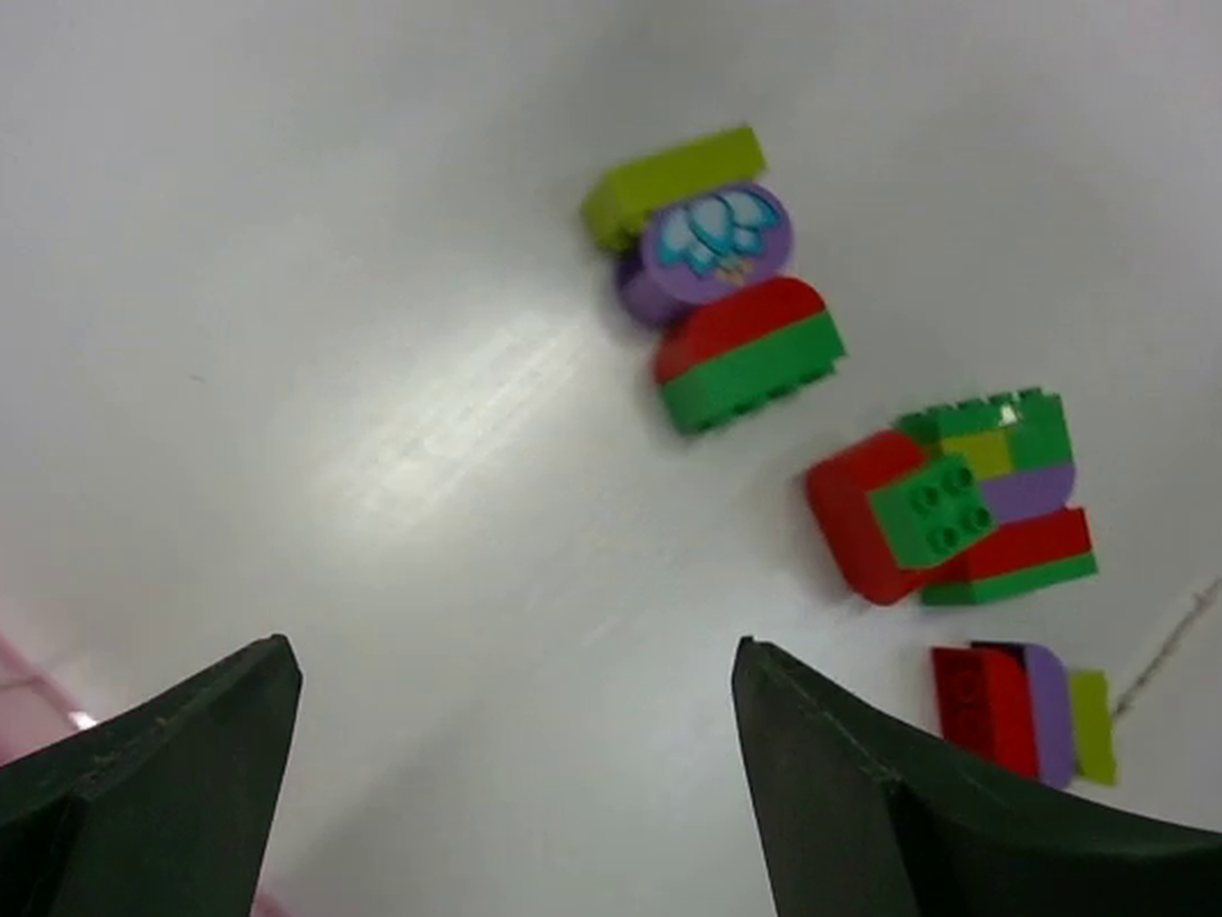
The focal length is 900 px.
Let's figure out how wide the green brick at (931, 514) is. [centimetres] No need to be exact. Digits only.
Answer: 4
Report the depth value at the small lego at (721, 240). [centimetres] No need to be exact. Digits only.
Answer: 33
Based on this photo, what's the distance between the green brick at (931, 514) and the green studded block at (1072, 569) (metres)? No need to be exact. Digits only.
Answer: 0.09
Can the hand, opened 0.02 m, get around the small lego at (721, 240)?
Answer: Nope.
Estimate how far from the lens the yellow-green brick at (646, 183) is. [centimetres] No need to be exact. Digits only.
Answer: 32
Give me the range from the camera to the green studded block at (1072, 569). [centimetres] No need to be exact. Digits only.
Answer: 36
